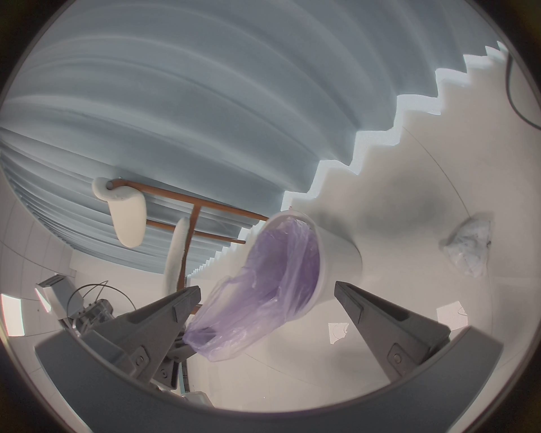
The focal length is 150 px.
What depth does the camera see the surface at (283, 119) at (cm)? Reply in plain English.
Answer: The distance between the lens and the surface at (283, 119) is 37.0 centimetres.
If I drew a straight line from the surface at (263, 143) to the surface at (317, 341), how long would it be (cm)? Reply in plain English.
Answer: The straight-line distance between the surface at (263, 143) and the surface at (317, 341) is 65.3 centimetres.
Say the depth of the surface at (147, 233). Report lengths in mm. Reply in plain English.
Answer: The camera sees the surface at (147, 233) at a depth of 857 millimetres.
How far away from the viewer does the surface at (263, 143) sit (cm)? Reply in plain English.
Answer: Looking through the camera, the surface at (263, 143) is about 42.6 centimetres away.
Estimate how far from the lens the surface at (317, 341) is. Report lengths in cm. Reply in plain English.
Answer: The surface at (317, 341) is at a depth of 36.6 centimetres.
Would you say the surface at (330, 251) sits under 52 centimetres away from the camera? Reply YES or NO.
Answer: YES
